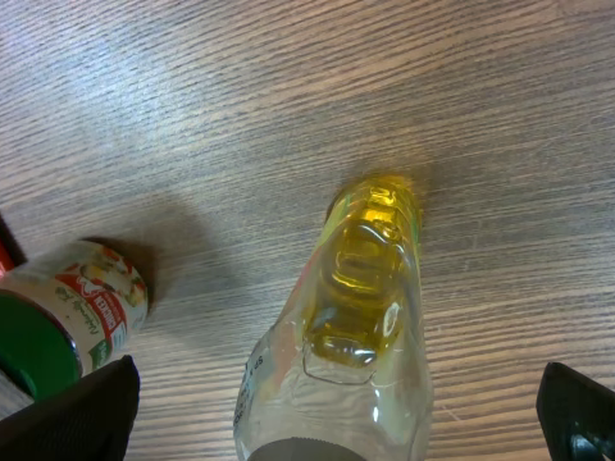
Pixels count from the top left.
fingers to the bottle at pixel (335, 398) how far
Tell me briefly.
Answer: My estimate: 0.4 inches.
